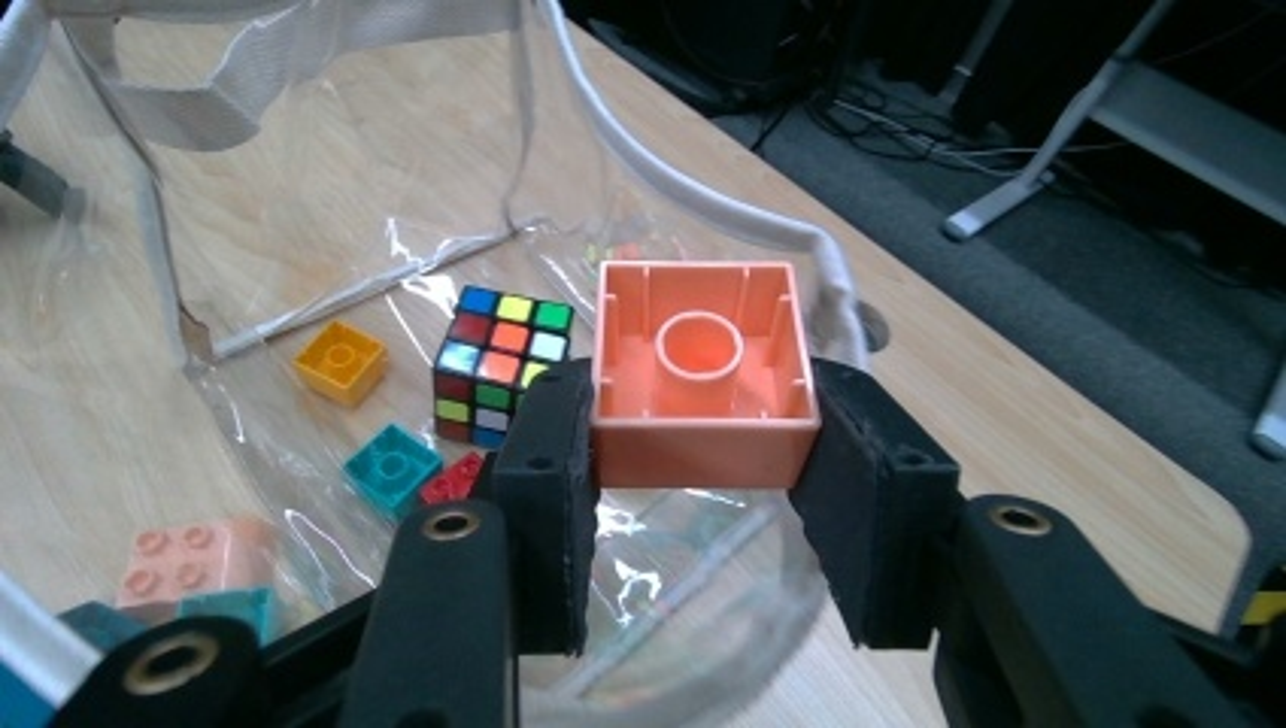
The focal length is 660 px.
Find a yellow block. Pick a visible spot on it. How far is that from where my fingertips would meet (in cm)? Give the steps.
Where the fingertips would meet: at (693, 414), depth ≈ 11.2 cm
Yellow block: at (338, 362), depth ≈ 32.9 cm
Forward = object depth − fingertip depth = 32.9 − 11.2 = 21.7 cm
Right of the fingertips ≈ -16.0 cm
Down from the fingertips ≈ -1.0 cm
Straight-line distance = √(forward² + right² + down²) = √(21.7² + (-16.0)² + (-1.0)²) = 27.0 cm
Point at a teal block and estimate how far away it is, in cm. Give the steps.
Location: (392, 465)
Edge pixels: (367, 496), (423, 441)
Size in the image = √((423 − 367)² + (496 − 441)²) = 78 px
Real size ≈ 3.4 cm
Distance = focal length × real size ÷ size in the image = 660 × 3.4 ÷ 78 = 28.8 cm
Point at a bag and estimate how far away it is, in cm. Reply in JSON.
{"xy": [195, 122], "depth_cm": 20.5}
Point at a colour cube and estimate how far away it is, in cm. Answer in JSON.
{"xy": [501, 365], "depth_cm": 29.4}
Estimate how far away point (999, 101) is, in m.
1.864
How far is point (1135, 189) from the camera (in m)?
1.787
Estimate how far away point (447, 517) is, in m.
0.069
